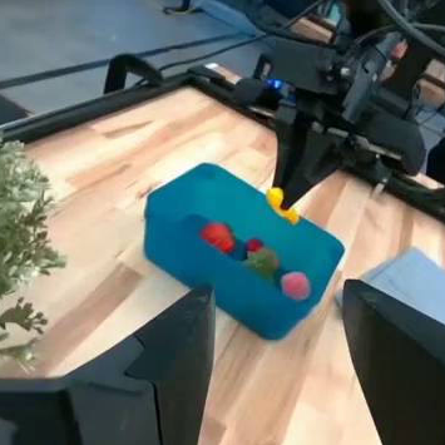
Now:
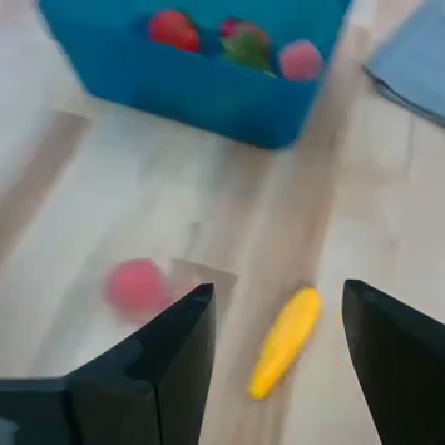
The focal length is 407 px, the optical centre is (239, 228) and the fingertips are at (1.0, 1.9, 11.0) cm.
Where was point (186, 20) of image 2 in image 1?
[228, 233]
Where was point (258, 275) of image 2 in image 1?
[241, 430]
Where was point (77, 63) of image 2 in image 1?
[151, 238]
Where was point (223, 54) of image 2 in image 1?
[247, 263]
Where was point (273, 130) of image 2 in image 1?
[269, 327]
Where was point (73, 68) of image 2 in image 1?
[145, 239]
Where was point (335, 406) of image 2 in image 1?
out of view
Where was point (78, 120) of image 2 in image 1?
[134, 274]
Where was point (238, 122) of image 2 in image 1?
[248, 314]
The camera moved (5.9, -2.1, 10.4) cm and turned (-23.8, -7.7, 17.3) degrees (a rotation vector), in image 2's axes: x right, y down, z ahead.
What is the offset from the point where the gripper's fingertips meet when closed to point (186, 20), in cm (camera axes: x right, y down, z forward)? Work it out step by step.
In image 1: (228, 233)
Lens distortion: small
Without the rotation = (228, 233) rotated by (23.8, 7.7, -17.3) degrees = (259, 51)
Shift in x = 259 - 186 = 73 px
Pixels from centre = 259 - 239 = 20 px
Depth = (focal length * move right - pixels from centre * move ahead) / shift = (407 * 5.9 - 20 * 10.4) / 73 = (2401.3 - 208) / 73 = 2193.3 / 73 = 30.0 cm
Right of the camera = (x - centre x) * depth / focal length = (186 - 239) * 30.0 / 407 = -3.9 cm
Down from the camera = (y - centre y) * depth / focal length = (20 - 228) * 30.0 / 407 = -15.3 cm
From the fingertips = (right, down, depth) - fingertips = (-3.9, -15.3, 30.0) - (1.0, 1.9, 11.0) = (-4.9, -17.2, 19.0) cm
Between the fingers? no
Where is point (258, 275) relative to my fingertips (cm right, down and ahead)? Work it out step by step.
In image 1: (241, 430)
Lens distortion: small
Without the rotation = (241, 430) rotated by (23.8, 7.7, -17.3) degrees = (324, 234)
Shift in x = 324 - 258 = 66 px
Pixels from centre = 324 - 239 = 85 px
Depth = (focal length * move right - pixels from centre * move ahead) / shift = (407 * 5.9 - 85 * 10.4) / 66 = (2401.3 - 884) / 66 = 1517.3 / 66 = 23.0 cm
Right of the camera = (x - centre x) * depth / focal length = (258 - 239) * 23.0 / 407 = 1.1 cm
Down from the camera = (y - centre y) * depth / focal length = (275 - 228) * 23.0 / 407 = 2.7 cm
From the fingertips = (right, down, depth) - fingertips = (1.1, 2.7, 23.0) - (1.0, 1.9, 11.0) = (0.1, 0.8, 12.0) cm
Between the fingers? no
